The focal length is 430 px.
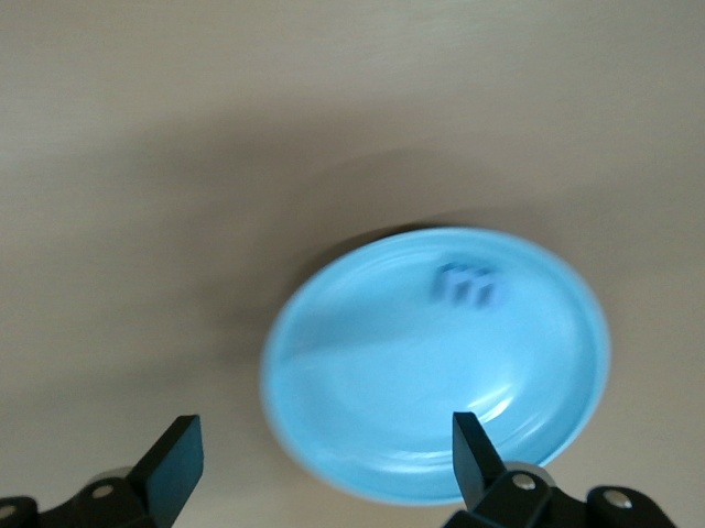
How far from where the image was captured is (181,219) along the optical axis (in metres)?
0.233

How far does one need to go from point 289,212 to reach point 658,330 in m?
0.236

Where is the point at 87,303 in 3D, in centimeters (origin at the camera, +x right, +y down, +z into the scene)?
(-16.0, 2.2, 25.3)

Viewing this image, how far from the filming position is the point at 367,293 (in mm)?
247

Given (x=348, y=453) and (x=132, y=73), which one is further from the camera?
(x=348, y=453)

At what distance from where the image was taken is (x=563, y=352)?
256 millimetres

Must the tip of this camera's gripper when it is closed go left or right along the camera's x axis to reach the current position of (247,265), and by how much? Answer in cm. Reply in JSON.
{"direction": "left", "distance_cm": 5.1}

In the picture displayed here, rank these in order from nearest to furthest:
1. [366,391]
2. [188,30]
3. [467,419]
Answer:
[467,419] → [188,30] → [366,391]

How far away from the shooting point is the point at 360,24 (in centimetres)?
19.6

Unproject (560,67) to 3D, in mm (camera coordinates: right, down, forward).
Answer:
(99, -96, 204)

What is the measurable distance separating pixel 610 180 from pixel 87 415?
13.98 inches

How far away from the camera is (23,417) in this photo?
286 mm

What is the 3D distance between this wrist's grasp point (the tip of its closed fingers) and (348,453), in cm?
13.7

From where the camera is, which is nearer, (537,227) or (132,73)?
(132,73)

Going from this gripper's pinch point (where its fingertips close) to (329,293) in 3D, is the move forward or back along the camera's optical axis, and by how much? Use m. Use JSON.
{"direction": "forward", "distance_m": 0.077}

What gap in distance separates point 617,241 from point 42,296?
1.102 ft

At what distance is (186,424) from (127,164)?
5.84 inches

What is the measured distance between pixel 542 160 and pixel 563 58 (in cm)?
4.8

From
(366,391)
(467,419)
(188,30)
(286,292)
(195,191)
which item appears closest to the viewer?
(467,419)

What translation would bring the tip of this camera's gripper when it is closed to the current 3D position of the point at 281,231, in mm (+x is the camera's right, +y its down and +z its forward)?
(-30, -79, 73)

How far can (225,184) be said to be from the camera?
226 millimetres

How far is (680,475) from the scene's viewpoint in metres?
0.309

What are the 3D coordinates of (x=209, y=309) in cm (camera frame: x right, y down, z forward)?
(-8.7, 2.6, 25.5)

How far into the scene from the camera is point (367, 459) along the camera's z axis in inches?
11.35

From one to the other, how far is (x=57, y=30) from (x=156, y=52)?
4.5cm

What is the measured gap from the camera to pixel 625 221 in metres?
0.235

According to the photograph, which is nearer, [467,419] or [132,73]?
[467,419]
